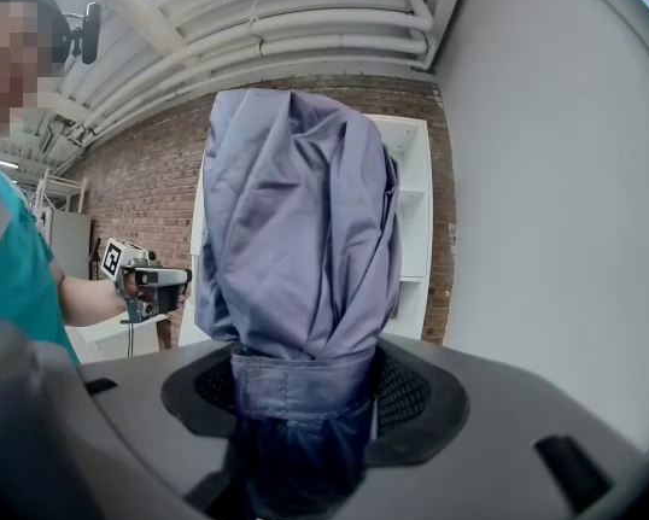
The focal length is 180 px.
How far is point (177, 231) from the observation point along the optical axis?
3.482 feet

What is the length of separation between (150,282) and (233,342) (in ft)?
0.942

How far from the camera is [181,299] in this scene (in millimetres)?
294

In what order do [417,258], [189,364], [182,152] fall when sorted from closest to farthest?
[189,364] → [417,258] → [182,152]

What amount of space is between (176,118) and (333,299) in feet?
6.580

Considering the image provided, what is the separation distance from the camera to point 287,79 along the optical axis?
0.932 metres

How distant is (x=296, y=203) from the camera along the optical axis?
3.07 inches

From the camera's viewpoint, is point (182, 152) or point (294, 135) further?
point (182, 152)

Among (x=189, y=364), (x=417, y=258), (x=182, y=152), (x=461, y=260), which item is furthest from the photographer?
(x=182, y=152)

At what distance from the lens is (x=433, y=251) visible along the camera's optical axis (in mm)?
928

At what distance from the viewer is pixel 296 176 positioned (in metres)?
0.077

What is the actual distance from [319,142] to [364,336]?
0.305 ft

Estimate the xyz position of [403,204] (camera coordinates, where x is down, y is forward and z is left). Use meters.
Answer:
(-0.254, 0.796, -0.371)

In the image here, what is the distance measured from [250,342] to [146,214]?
1795 millimetres

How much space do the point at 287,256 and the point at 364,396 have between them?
0.087 meters

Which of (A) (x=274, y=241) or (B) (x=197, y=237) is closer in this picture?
(A) (x=274, y=241)

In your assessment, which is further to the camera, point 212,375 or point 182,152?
point 182,152

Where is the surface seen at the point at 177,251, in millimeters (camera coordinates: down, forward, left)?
(-45, 1070, 1036)

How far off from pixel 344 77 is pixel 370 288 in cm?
148.5

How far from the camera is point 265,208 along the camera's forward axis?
74 millimetres

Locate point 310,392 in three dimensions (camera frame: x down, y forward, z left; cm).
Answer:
(6.3, 7.7, 0.6)

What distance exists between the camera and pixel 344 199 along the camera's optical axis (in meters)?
0.076

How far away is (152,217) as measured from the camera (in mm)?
1083
